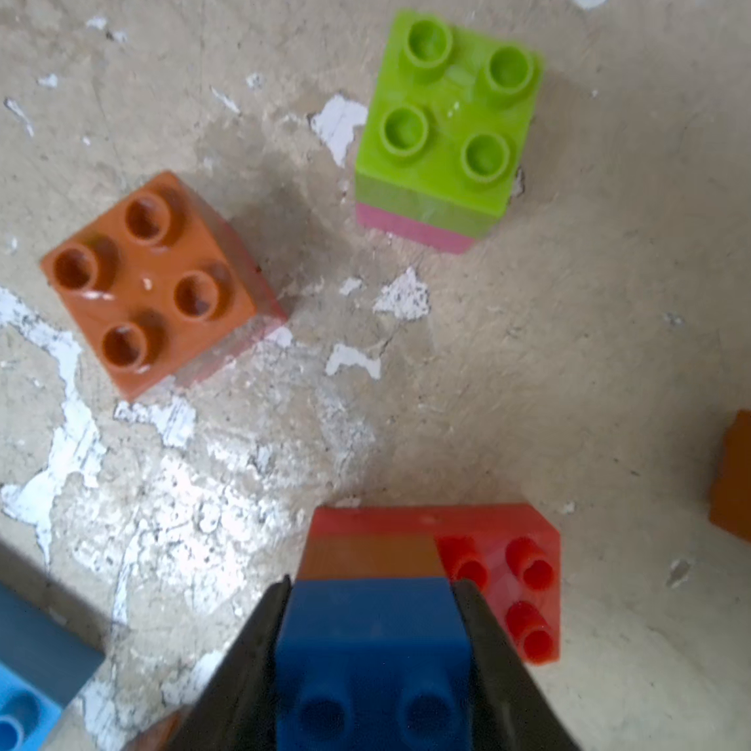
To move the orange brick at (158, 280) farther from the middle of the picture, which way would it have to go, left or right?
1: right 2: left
2

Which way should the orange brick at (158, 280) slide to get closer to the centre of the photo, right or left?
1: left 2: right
2

